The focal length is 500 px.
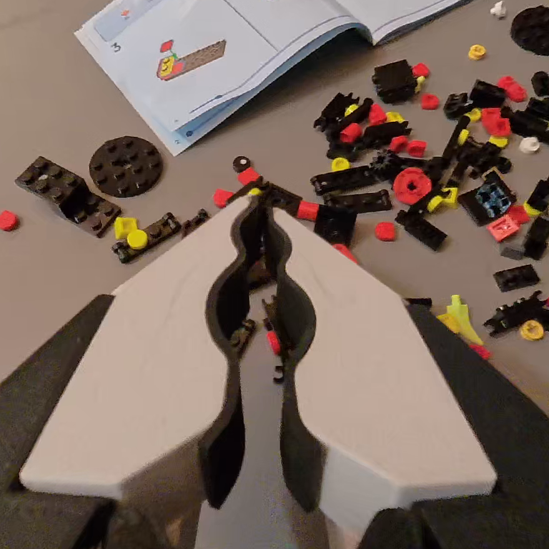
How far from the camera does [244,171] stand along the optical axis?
0.737 feet

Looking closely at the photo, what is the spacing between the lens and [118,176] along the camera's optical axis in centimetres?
22.1

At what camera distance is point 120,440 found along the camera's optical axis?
71 mm

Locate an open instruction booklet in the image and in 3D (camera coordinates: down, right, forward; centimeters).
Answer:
(295, 4), at (-13.2, 1.0, 23.8)

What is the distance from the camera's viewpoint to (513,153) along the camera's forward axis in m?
0.24

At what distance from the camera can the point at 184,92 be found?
0.23 m

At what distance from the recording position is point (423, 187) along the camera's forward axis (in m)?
0.22

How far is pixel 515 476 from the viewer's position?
0.07 m

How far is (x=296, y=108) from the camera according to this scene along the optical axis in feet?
0.80
